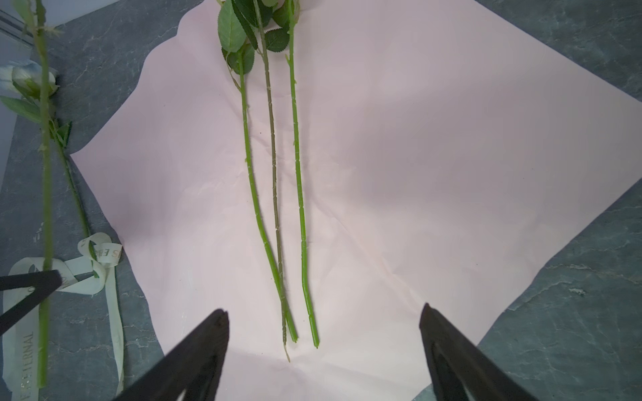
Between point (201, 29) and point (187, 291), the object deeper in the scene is point (201, 29).
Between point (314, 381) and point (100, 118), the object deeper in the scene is point (100, 118).
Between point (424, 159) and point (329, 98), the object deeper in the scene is point (329, 98).
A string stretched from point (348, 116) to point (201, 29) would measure 28.8 centimetres.
